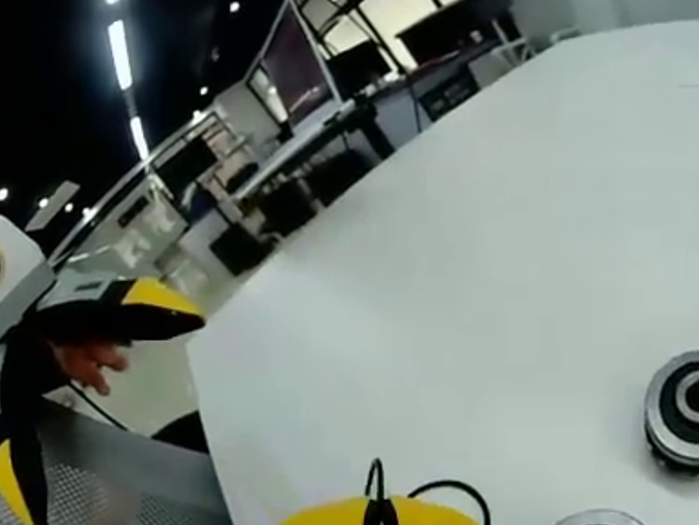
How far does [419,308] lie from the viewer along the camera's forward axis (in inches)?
9.38

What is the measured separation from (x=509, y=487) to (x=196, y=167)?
3786 mm

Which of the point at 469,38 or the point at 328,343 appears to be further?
the point at 469,38

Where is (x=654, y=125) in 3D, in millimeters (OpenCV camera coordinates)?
(258, -131, 239)

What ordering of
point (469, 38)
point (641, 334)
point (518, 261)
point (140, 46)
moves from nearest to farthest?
point (641, 334) < point (518, 261) < point (469, 38) < point (140, 46)

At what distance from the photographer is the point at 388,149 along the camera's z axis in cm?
78.6

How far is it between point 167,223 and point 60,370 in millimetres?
5481

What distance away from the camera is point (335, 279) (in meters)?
0.353

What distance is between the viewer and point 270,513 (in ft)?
0.549

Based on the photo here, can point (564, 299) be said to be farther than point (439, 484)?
Yes

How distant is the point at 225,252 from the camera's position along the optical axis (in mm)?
3719

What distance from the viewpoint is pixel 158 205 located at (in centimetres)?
505.0

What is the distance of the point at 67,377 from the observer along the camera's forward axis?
0.219 meters

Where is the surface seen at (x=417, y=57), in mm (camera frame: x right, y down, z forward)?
(586, -1938, 3168)

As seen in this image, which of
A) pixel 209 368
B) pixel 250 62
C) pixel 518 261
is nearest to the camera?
pixel 518 261

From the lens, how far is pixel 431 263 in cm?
27.4

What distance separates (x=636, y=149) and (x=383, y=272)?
0.769 ft

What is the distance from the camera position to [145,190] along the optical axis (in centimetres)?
498.1

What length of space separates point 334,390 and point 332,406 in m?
0.014

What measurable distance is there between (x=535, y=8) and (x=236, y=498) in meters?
2.519

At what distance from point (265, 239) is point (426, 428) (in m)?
3.826

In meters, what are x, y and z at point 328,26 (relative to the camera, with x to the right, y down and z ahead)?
(-0.303, -2.889, 4.016)

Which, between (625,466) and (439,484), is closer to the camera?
(625,466)
